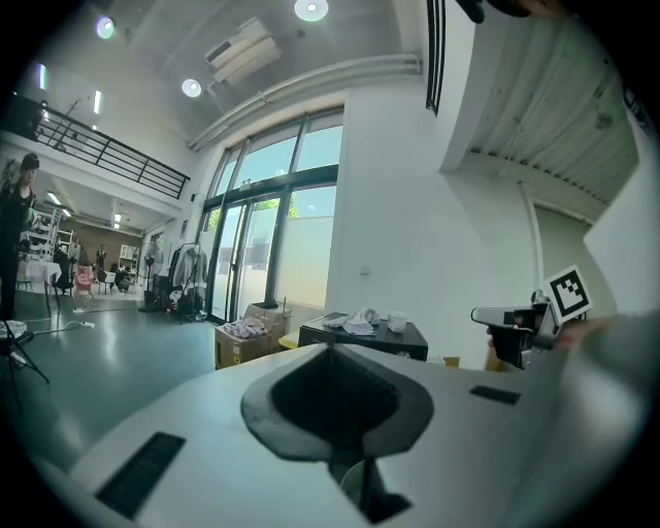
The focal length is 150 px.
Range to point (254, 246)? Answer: 255.0cm
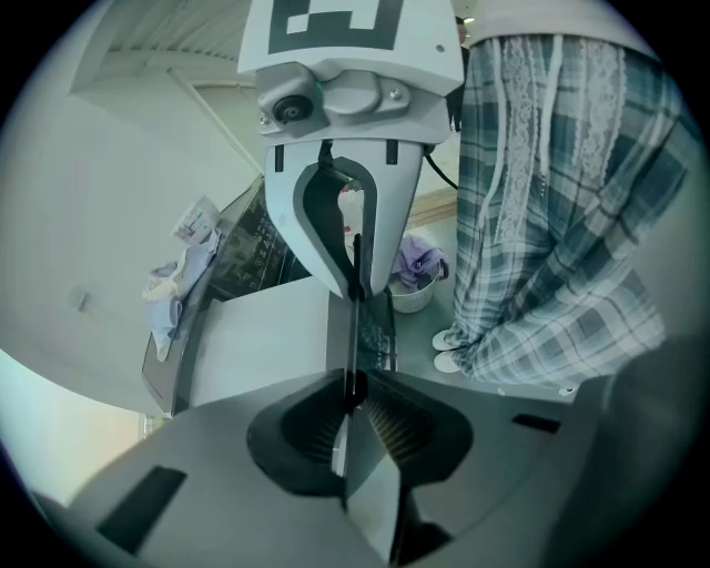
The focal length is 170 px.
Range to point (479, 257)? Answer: 22.2cm
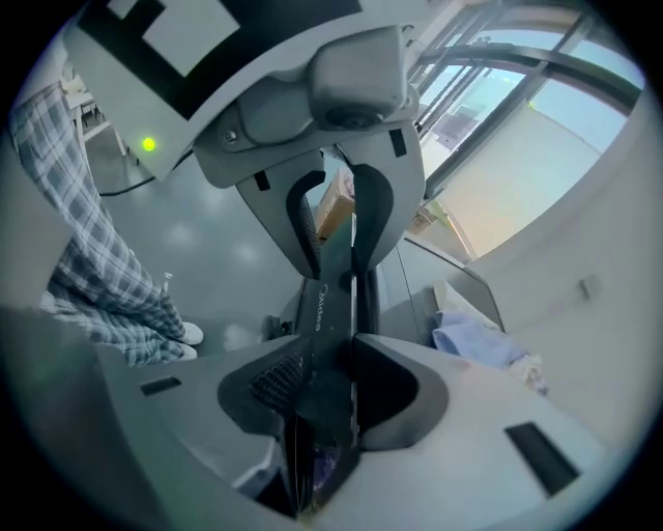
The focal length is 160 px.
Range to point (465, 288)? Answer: 23.3cm
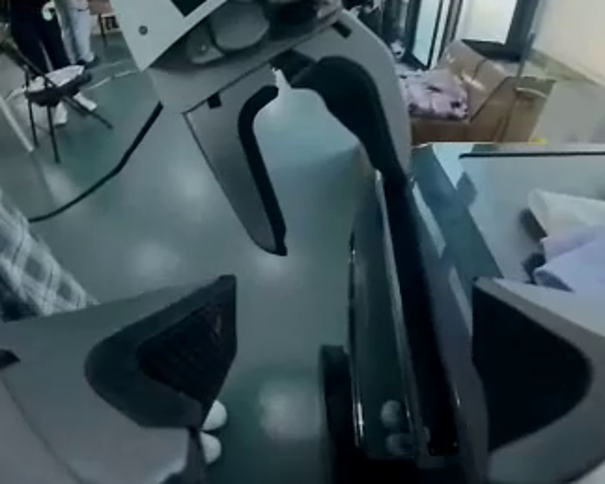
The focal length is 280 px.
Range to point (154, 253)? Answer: 125.1cm
